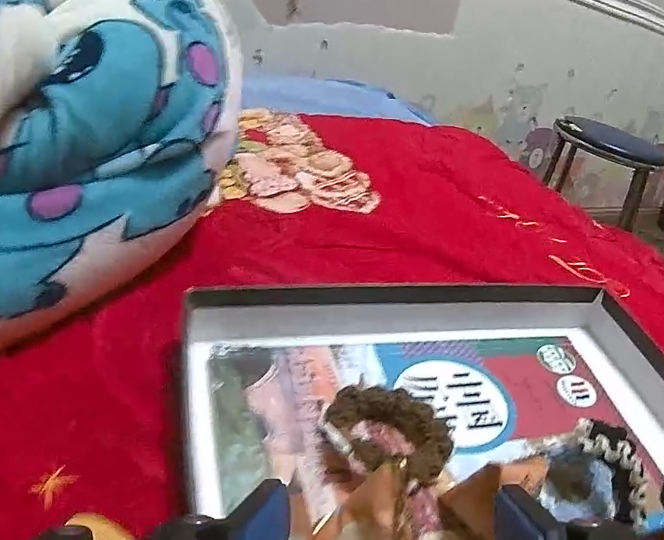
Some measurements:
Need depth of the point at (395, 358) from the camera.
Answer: approximately 0.374 m
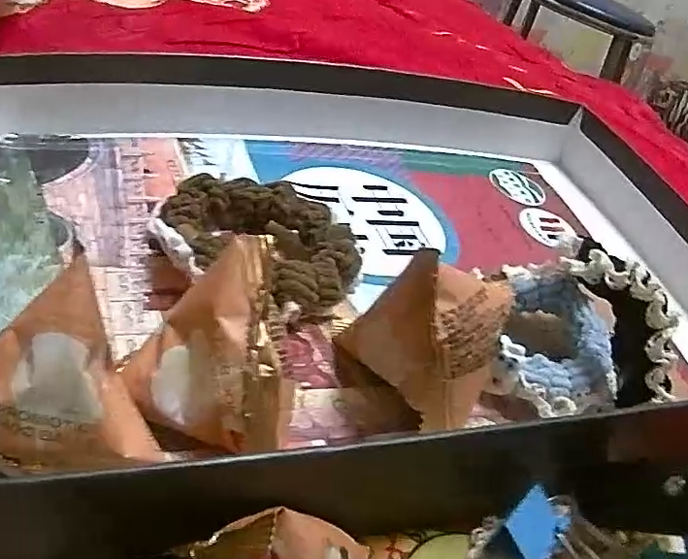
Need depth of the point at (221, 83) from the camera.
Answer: approximately 0.317 m
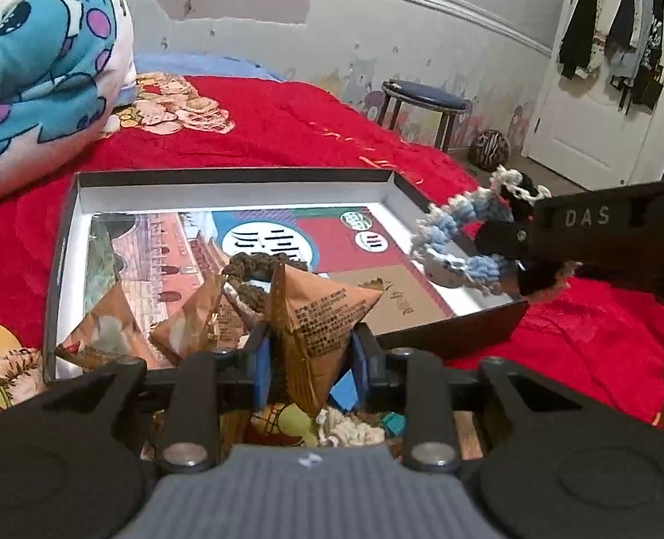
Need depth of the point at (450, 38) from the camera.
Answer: approximately 1.722 m
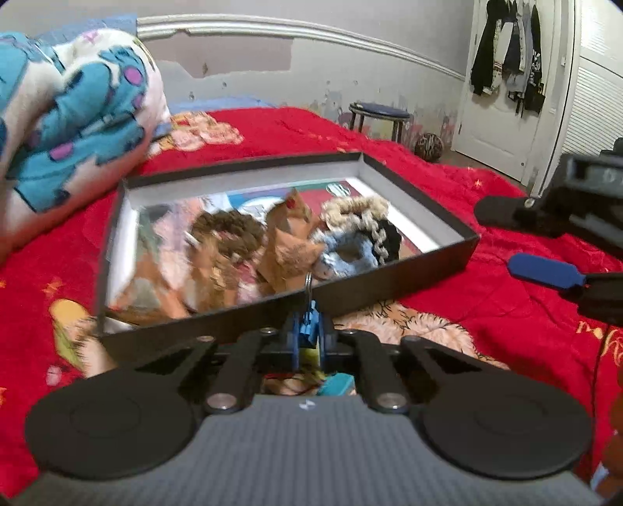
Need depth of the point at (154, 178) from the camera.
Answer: approximately 0.292 m
